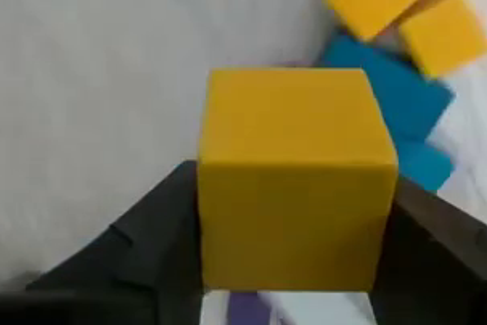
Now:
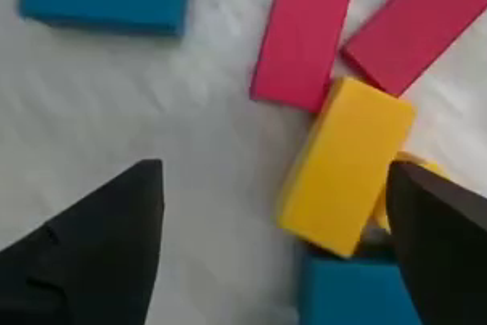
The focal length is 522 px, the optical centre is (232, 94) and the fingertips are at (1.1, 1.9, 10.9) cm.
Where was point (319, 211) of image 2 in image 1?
[355, 2]
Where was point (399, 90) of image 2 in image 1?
out of view
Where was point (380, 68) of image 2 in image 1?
out of view
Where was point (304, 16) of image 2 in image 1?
out of view
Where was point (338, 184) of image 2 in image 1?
out of view
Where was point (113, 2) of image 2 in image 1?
out of view
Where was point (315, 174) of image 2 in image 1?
out of view
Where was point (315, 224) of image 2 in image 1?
[349, 10]
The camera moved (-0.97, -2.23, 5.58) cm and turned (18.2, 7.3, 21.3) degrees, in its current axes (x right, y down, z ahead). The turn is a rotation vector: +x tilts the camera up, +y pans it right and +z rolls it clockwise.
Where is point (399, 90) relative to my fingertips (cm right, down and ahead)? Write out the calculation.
In image 1: out of view, so can't triangulate
Depth ≈ 20.4 cm
Right of the camera = (x − centre x) × depth ÷ focal length = (399 − 232) × 20.4 ÷ 522 = 6.5 cm
Down from the camera = (y − centre y) × depth ÷ focal length = (90 − 94) × 20.4 ÷ 522 = -0.2 cm
From the fingertips = (right, down, depth) − fingertips = (6.5, -0.2, 20.4) − (1.1, 1.9, 10.9) = (5.4, -2.1, 9.5) cm
Between the fingers? no
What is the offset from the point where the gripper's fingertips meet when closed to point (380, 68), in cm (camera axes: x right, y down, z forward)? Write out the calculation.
In image 1: out of view, so can't triangulate
Depth ≈ 20.5 cm
Right of the camera = (x − centre x) × depth ÷ focal length = (380 − 232) × 20.5 ÷ 522 = 5.8 cm
Down from the camera = (y − centre y) × depth ÷ focal length = (68 − 94) × 20.5 ÷ 522 = -1.0 cm
From the fingertips = (right, down, depth) − fingertips = (5.8, -1.0, 20.5) − (1.1, 1.9, 10.9) = (4.7, -2.9, 9.6) cm
Between the fingers? no
